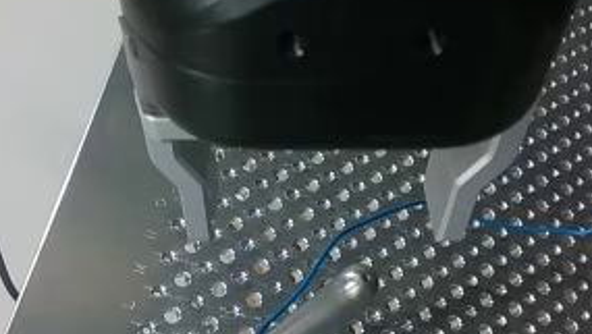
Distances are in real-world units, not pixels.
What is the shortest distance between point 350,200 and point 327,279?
5.4 centimetres

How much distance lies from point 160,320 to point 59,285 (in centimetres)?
5.2

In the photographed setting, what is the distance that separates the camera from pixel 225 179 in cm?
35.8

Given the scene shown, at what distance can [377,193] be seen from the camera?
1.273 feet

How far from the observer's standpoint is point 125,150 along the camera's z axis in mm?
346

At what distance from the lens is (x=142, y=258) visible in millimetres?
320

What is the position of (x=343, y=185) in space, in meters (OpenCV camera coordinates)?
(0.029, 0.011, 0.383)

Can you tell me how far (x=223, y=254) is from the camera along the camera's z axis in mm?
339

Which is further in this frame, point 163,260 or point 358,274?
point 163,260

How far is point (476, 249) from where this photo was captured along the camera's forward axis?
393mm

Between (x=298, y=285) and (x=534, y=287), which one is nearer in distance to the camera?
(x=298, y=285)

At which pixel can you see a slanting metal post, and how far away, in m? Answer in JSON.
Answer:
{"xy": [306, 316], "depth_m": 0.206}

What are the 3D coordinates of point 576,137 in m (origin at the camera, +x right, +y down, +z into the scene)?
(0.205, -0.021, 0.473)

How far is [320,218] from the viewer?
36.6 cm

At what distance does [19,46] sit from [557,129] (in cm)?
60.9

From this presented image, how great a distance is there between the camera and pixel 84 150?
0.338m

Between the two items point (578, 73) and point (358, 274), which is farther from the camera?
point (578, 73)

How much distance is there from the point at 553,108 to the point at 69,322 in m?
0.367
